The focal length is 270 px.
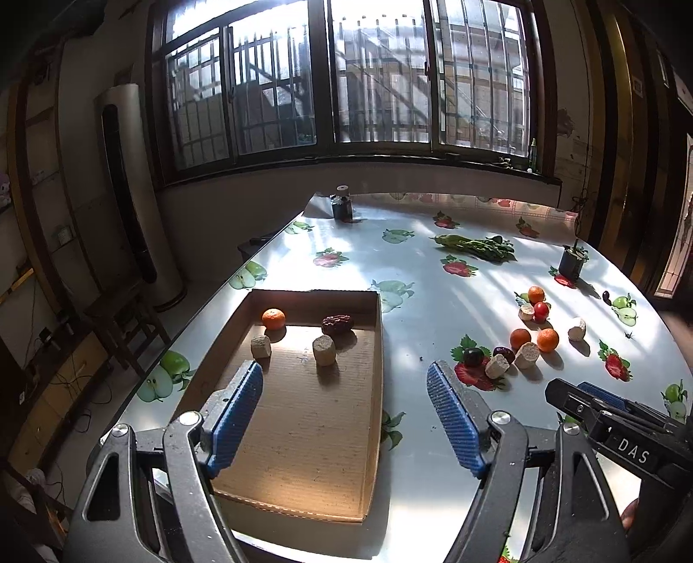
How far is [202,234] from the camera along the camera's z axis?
1.71 metres

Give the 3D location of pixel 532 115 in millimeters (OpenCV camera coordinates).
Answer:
(1050, -991, 962)

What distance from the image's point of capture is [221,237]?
1.70 m

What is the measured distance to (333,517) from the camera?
0.15 m

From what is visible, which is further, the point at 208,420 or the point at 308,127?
the point at 308,127

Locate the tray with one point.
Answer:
(375,389)

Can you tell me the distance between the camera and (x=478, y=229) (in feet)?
2.19

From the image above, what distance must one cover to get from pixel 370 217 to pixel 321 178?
749mm

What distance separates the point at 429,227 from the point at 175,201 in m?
1.81

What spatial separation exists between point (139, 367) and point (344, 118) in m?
1.86

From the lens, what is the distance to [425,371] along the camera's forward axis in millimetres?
303

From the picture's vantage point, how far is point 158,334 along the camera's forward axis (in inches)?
57.85

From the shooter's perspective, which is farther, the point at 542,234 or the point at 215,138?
the point at 215,138

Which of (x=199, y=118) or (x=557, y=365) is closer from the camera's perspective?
(x=557, y=365)

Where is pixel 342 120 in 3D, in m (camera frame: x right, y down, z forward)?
(-0.019, -0.989, 1.308)

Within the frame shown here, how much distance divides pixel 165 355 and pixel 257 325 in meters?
0.15

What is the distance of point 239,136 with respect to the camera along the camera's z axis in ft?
4.82

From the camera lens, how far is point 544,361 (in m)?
0.28
